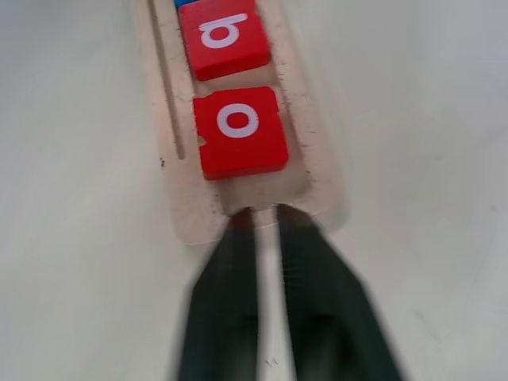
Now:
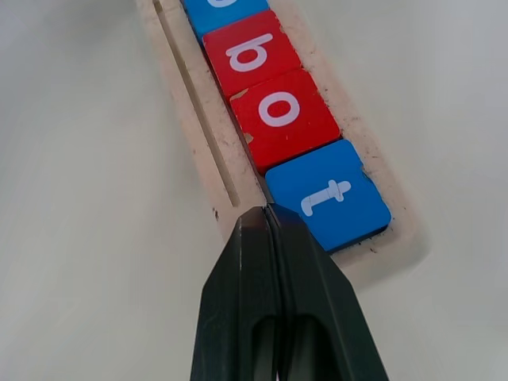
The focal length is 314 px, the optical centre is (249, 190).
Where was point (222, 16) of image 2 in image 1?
out of view
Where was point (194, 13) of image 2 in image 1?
out of view
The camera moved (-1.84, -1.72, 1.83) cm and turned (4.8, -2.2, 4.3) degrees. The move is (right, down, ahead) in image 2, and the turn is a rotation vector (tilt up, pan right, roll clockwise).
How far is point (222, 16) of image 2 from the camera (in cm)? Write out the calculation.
Same point in image 1: out of view, so can't triangulate
Estimated depth ≈ 11.8 cm
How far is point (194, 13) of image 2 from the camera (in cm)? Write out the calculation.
Same point in image 1: out of view, so can't triangulate
Estimated depth ≈ 11.9 cm
